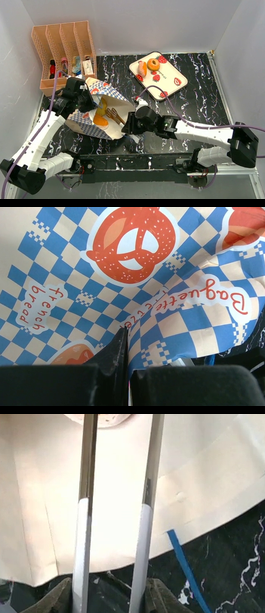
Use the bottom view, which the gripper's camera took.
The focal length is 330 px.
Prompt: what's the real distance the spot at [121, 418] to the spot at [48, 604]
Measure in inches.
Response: About 7.8 inches.

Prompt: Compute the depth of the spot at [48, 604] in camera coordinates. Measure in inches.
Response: Roughly 4.2 inches from the viewpoint.

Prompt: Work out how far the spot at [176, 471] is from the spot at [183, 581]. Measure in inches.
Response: Roughly 3.5 inches.

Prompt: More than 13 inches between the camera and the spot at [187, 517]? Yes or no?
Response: no

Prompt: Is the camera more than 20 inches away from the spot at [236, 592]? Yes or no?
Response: no

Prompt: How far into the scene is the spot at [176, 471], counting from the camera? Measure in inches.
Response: Estimated at 10.2 inches.

